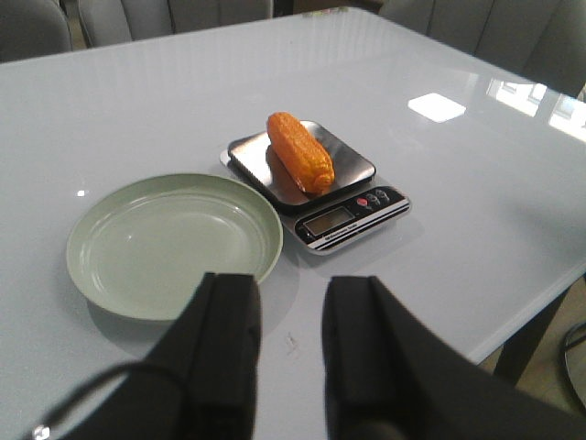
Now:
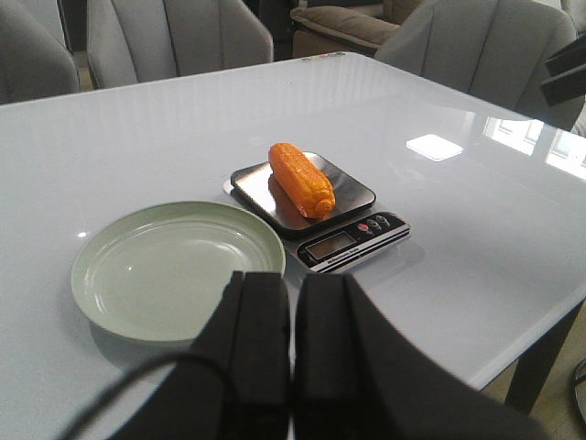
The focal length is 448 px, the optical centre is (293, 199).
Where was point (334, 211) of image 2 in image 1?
[333, 185]
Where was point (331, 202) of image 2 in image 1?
[331, 176]
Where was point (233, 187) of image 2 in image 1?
[230, 158]
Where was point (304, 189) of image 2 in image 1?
[303, 163]
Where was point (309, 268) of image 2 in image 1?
[307, 244]
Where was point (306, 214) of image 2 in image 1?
[304, 189]
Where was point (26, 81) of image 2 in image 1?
[15, 38]
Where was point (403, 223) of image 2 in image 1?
[403, 197]
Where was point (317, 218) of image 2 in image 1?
[315, 193]
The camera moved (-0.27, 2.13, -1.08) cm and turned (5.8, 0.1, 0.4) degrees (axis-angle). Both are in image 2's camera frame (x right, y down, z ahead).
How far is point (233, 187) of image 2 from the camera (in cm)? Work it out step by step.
Match in image 1: (230, 158)
Lens distortion: small
Without the rotation = (230, 158) rotated by (-5.8, -0.1, -0.4) degrees = (229, 204)
Disparity in y = 204 - 187 = 17 px
Pixels from centre = 204 - 199 = 5 px
Depth = (focal length * move down - pixels from centre * move ahead) / disparity = (448 * 2.13 - 5 * (-1.08)) / 17 = (954.24 - (-5.4)) / 17 = 959.64 / 17 = 56.4 cm
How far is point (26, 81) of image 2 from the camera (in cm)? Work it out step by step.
Match in image 1: (15, 38)
Lens distortion: small
Without the rotation = (15, 38) rotated by (-5.8, -0.1, -0.4) degrees = (21, 89)
Disparity in y = 89 - 81 = 8 px, too small to triangulate
Depth by eye: about 99.2 cm
